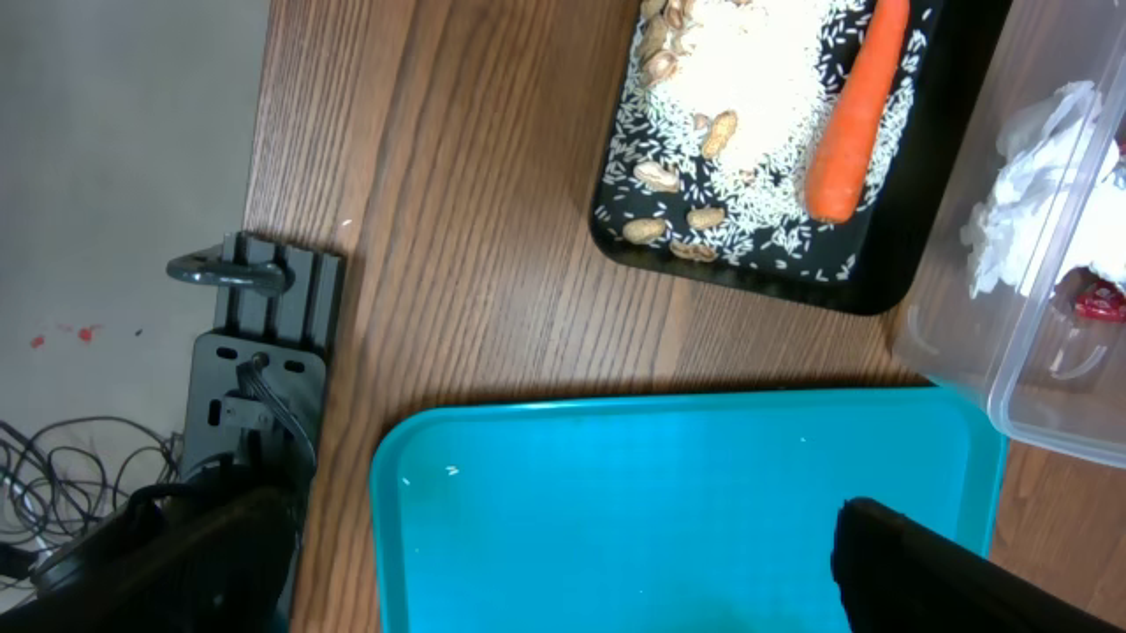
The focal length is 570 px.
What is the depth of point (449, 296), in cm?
33.5
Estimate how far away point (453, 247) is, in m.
0.329
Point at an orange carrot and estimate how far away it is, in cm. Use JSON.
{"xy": [838, 167], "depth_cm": 31.0}
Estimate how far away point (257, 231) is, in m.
0.315
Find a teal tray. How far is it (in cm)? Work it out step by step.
Location: (616, 516)
Edges: (374, 523), (995, 506)
Size in pixels = sqrt((995 - 374)**2 + (523 - 506)**2) = 621 px
True size ~ 41.6 cm
Depth = focal length * true size / size in pixels = 570 * 41.6 / 621 = 38.2 cm
